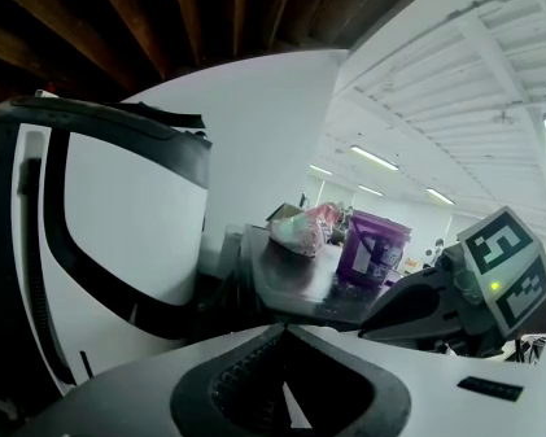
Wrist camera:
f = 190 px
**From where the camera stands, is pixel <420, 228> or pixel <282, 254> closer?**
Pixel <282, 254> is the nearer one.

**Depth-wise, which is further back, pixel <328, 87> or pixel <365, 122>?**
The more distant is pixel <365, 122>.

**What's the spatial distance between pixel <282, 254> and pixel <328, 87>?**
About 5.8 ft, straight-line.

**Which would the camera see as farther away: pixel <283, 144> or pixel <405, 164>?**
It would be pixel <405, 164>.

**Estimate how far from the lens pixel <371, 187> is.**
15.4 ft or so.

